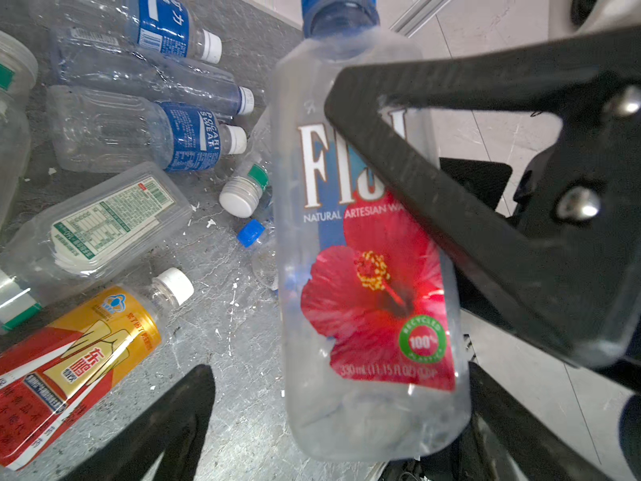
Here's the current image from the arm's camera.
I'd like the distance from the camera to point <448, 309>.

7.0 centimeters

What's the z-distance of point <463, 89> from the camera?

6.3 centimeters

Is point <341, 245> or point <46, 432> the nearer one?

Point <341, 245>

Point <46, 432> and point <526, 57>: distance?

27.4 centimeters

